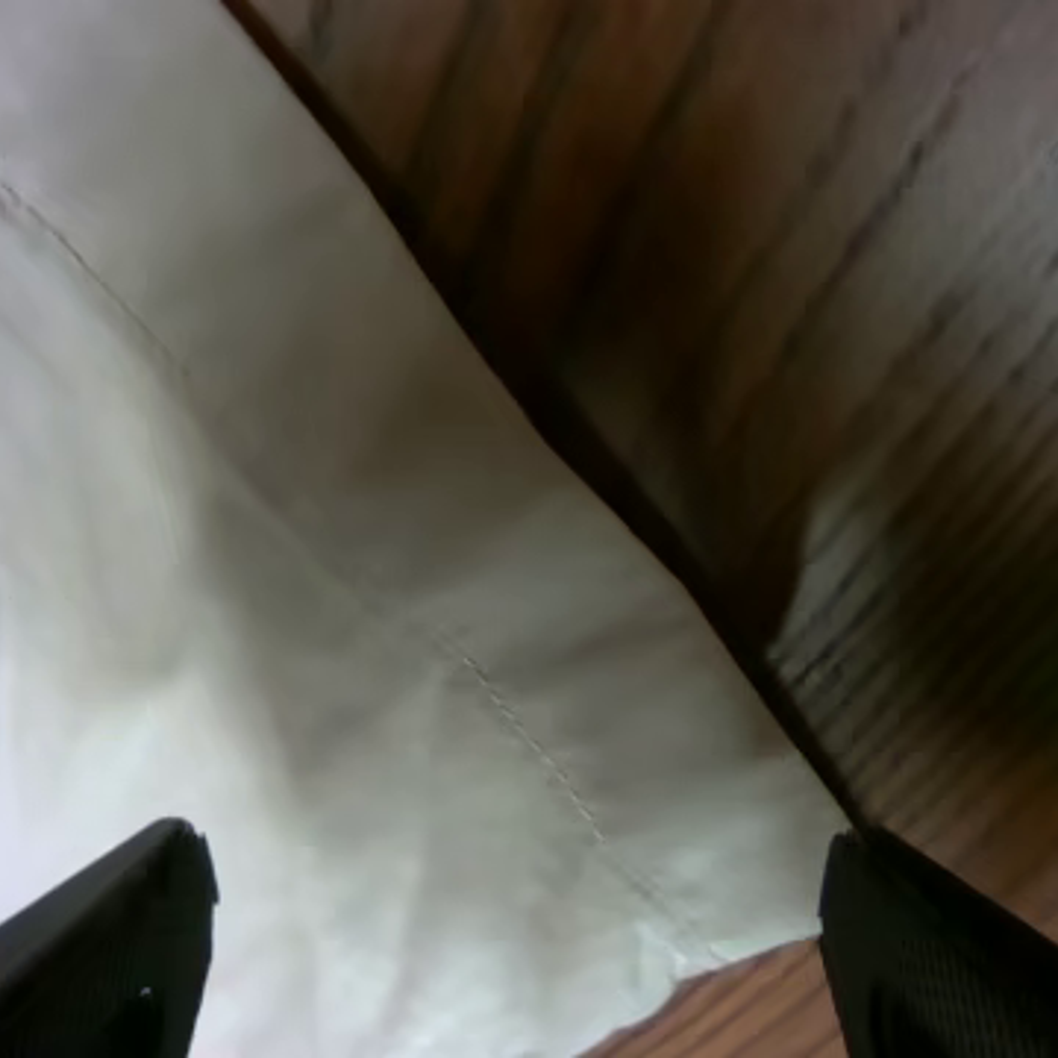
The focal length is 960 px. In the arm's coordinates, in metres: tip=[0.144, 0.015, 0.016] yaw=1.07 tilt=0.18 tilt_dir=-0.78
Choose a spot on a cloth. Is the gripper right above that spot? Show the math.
Cloth: pixel (95, 533)
Where the gripper would land: (526, 665)
Offset right in the image ~ -0.052 m
Offset up in the image ~ 0.017 m
Image right, in the arm's axes = (cos(yaw), sin(yaw)) = (cos(1.07), sin(1.07)) = (0.480, 0.877)
Image up, in the arm's axes = (-sin(yaw), cos(yaw)) = (-0.877, 0.480)
Move = offset right * image right + offset up * image up = -0.052 * (0.480, 0.877) + 0.017 * (-0.877, 0.480) = (-0.040, -0.037) m
New position = tip + move = (0.144, 0.015) + (-0.040, -0.037) = (0.104, -0.022) m
Length of the move = sqrt((-0.040)**2 + (-0.037)**2) = 0.054 m
Lined up (within 0.02 m)? 0.054 >= 0.02, so no
